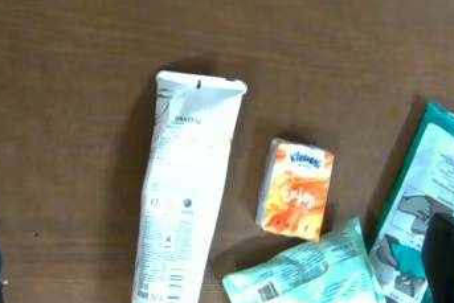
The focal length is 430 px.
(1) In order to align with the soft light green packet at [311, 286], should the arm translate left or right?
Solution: right
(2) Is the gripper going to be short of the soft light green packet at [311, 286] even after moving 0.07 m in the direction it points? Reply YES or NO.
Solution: YES
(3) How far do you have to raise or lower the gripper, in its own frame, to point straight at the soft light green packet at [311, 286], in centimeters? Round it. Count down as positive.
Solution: 22
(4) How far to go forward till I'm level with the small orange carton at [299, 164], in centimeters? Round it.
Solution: 22
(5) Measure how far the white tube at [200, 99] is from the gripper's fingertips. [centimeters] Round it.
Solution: 25
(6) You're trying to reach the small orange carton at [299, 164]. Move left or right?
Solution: right
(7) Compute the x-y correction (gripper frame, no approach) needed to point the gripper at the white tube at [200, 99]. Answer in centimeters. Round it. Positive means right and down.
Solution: [-1, 9]
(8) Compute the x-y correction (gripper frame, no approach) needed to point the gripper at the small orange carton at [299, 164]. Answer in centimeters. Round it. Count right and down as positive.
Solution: [7, 14]
